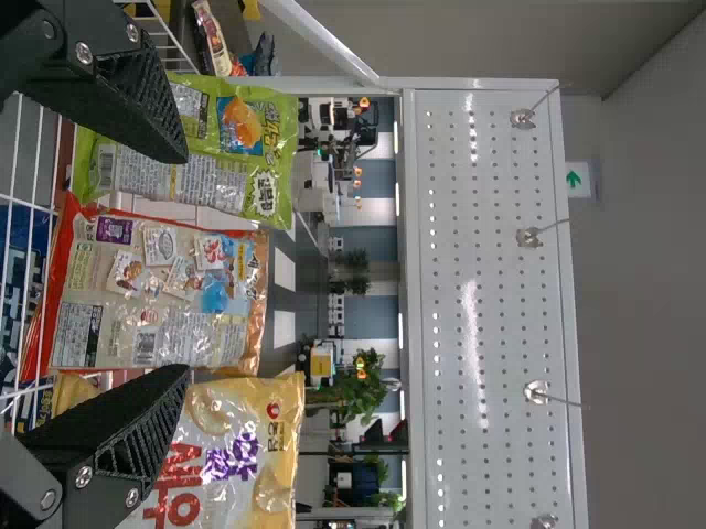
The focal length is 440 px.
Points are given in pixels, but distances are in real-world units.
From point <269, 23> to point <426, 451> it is 201cm.
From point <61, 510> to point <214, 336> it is 37cm.
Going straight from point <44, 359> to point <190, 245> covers 16cm.
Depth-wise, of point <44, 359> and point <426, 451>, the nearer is point <44, 359>.
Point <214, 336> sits 46cm from the camera.
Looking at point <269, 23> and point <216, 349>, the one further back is point <269, 23>.
